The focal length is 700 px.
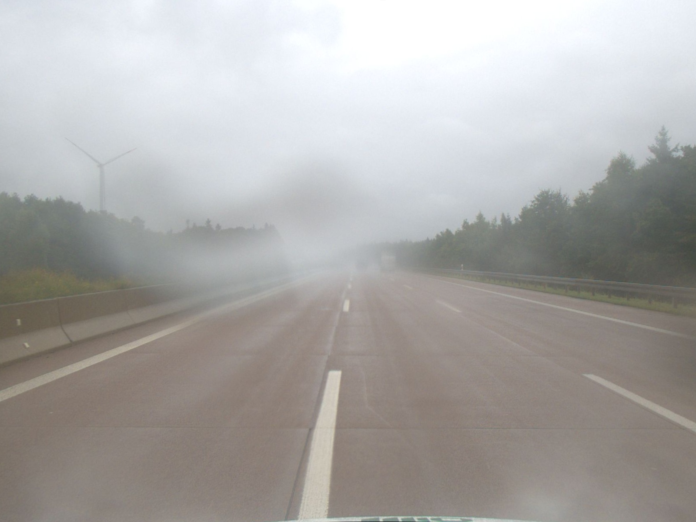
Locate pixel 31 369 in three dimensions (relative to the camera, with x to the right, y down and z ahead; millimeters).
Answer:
(-4271, 1402, 9726)

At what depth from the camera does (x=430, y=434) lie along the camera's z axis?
6262 millimetres

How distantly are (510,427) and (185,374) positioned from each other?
15.4 ft

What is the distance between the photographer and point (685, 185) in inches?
2177

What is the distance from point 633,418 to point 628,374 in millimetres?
2821

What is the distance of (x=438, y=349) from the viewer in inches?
473

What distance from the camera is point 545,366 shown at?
395 inches

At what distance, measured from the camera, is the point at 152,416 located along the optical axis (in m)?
6.90

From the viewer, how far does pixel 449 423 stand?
6578 mm

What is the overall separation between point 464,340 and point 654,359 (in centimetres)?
351

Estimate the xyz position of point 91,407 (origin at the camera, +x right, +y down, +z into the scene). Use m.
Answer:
(-2.61, 1.42, 7.27)

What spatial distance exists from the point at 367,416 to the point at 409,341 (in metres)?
6.36

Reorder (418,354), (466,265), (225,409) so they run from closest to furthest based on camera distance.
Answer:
(225,409), (418,354), (466,265)

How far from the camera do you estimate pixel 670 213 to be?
55.0m

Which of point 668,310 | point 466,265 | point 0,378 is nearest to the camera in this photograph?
point 0,378

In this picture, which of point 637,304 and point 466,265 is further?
point 466,265

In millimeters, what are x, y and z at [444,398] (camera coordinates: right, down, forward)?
(1069, 1455, 7748)

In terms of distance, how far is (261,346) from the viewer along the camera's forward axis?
12.4 metres

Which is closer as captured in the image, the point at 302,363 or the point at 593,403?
the point at 593,403

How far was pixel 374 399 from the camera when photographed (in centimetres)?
765

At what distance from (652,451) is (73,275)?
38.7 ft

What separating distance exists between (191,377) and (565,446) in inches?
203

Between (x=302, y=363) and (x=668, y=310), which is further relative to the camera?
(x=668, y=310)
